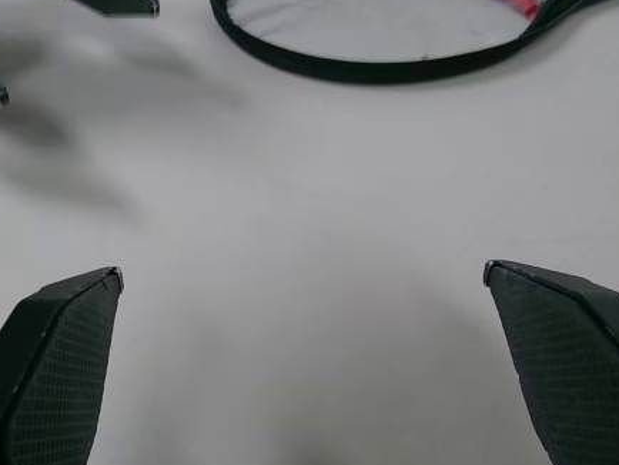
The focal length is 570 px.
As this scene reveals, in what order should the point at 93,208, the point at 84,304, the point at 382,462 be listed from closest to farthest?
the point at 84,304
the point at 382,462
the point at 93,208

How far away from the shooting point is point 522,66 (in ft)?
0.85

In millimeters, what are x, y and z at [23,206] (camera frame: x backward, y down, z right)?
(-193, -10, -103)

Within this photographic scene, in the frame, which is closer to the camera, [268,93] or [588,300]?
[588,300]

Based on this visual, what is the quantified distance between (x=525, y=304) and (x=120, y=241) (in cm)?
13.2

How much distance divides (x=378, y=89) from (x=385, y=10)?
0.200 ft

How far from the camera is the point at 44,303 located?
0.07 meters

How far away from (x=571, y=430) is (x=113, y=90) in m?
0.22

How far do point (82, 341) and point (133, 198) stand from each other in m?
0.13

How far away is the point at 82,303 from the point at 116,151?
0.487 feet

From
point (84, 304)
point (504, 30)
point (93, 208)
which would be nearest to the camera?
point (84, 304)

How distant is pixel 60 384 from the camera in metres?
0.07

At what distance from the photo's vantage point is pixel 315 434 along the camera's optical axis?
139mm

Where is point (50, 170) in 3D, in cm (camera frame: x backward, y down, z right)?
(-20.6, -2.4, -9.9)

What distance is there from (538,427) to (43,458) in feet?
0.24

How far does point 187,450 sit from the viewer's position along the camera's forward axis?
13.2 centimetres

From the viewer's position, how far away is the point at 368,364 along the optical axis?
0.15m

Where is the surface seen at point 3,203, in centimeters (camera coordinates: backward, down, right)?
(-19.4, -1.1, -11.1)

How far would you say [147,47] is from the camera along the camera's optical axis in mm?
265

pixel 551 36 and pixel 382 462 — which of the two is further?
pixel 551 36

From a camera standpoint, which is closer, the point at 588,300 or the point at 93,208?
the point at 588,300

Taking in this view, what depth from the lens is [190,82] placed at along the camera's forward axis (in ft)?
0.81

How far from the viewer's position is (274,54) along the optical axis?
251 mm
